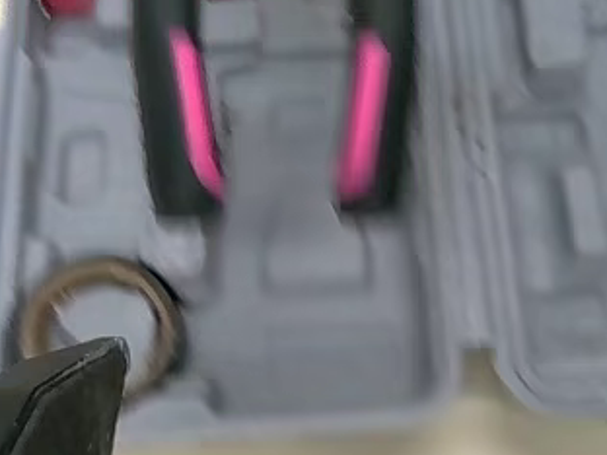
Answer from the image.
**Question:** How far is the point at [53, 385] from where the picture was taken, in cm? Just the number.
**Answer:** 7.6

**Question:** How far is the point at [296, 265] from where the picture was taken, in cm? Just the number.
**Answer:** 19.5

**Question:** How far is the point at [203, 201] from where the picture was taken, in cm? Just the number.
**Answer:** 13.7

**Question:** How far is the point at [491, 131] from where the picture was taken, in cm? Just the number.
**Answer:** 19.6

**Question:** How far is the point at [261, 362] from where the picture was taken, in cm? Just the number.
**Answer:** 18.7

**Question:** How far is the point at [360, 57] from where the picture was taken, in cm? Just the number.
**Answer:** 14.3

